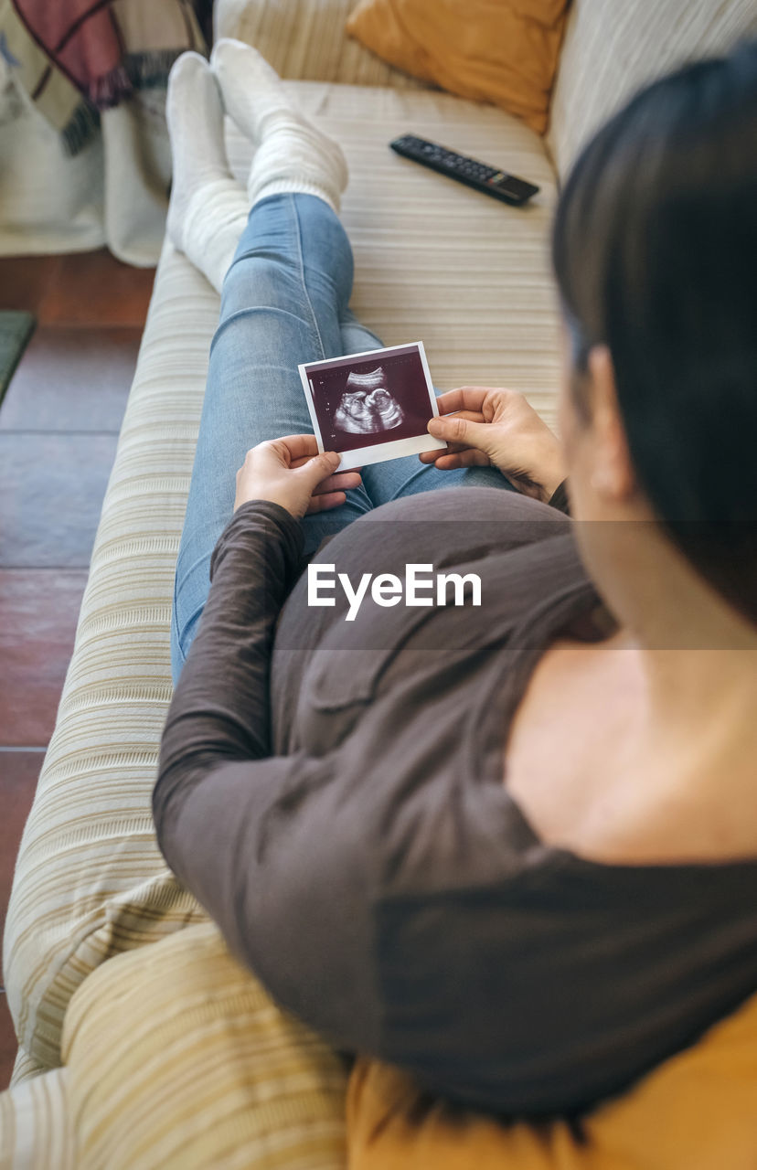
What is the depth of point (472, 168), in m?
1.576
